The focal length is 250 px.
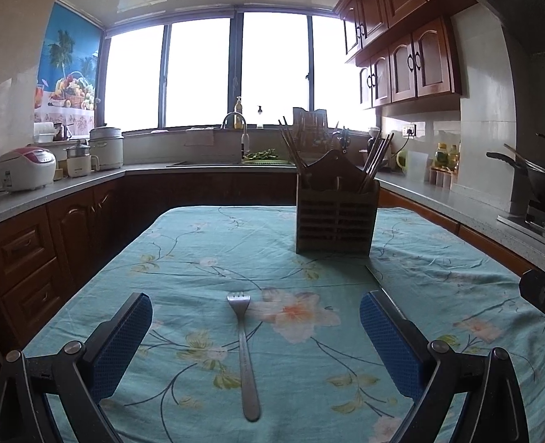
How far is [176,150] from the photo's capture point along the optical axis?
204.7cm

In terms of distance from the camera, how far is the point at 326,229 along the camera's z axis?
483mm

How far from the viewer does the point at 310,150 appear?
6.483 ft

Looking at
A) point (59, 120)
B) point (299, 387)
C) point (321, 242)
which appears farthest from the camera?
point (59, 120)

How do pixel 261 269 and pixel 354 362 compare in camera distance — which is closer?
pixel 354 362

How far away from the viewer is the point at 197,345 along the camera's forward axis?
24.7cm

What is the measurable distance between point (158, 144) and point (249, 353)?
7.170 feet

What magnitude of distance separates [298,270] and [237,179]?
1192mm

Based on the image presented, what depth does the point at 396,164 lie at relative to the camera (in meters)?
1.789

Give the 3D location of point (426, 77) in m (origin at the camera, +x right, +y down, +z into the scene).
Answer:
(0.886, -0.799, 1.075)

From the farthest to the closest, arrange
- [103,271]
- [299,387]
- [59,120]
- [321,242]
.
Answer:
[59,120], [321,242], [103,271], [299,387]

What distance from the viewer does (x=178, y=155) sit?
205.8cm

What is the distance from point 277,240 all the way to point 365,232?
187 millimetres

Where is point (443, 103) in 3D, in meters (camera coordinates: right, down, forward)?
(1.024, -0.688, 1.136)

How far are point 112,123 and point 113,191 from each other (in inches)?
48.32

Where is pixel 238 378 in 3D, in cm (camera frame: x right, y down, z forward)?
(-3.0, 15.0, 21.0)

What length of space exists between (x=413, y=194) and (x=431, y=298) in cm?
69.5

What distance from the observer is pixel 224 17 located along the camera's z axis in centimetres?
167.7

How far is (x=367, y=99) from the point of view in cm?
189.7

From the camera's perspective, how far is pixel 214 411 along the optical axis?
0.559 feet

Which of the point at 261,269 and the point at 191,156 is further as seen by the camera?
the point at 191,156

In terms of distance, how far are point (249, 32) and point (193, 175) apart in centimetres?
145.8

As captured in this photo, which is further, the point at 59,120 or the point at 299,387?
the point at 59,120
